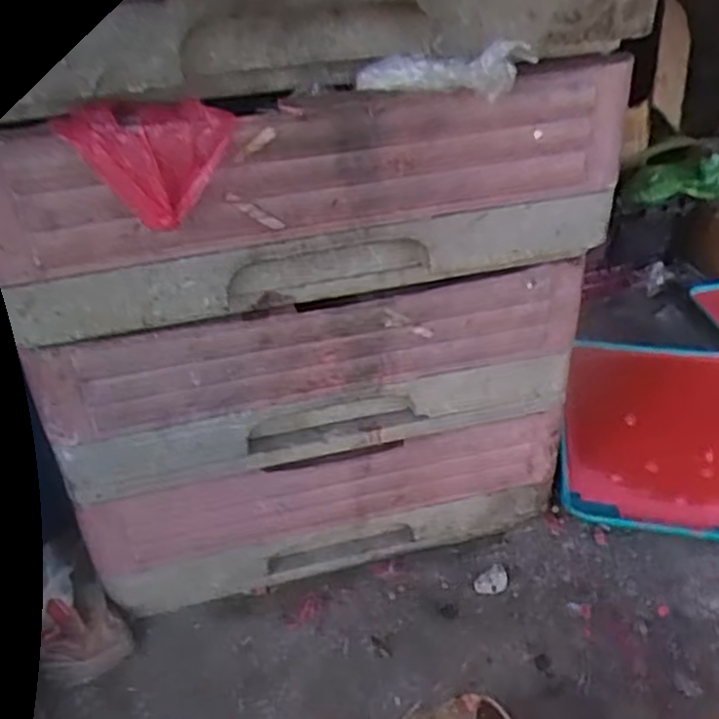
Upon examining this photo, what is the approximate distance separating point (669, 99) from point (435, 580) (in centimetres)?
100.1

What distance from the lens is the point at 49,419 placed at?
75.7 centimetres

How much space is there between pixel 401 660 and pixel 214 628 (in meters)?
0.23

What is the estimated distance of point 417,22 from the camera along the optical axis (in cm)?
58.7

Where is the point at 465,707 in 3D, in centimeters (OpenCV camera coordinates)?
(7.1, 23.4, 51.0)

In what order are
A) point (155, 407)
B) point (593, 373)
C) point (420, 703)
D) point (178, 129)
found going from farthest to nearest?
point (593, 373)
point (420, 703)
point (155, 407)
point (178, 129)

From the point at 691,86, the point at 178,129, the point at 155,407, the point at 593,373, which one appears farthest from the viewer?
the point at 691,86

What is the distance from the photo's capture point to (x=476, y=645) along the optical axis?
2.981 feet

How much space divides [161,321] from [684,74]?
4.085 feet

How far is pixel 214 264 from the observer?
0.67 metres

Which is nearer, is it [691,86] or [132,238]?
[132,238]

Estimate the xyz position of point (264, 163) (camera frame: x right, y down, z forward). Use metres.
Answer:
(-0.078, -0.162, 0.624)

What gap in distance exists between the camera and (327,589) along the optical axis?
3.186ft

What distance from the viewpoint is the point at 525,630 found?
3.051 ft

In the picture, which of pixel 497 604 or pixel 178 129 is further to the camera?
pixel 497 604

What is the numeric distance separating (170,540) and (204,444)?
0.469ft

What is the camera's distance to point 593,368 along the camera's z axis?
4.241ft

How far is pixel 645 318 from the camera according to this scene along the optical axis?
144.2cm

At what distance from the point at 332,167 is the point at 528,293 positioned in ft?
0.94

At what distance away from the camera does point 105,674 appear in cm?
87.6

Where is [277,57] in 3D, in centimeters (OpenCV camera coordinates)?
(-6.4, -23.5, 59.1)

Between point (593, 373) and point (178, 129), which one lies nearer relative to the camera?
point (178, 129)

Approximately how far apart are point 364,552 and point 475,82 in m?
0.63
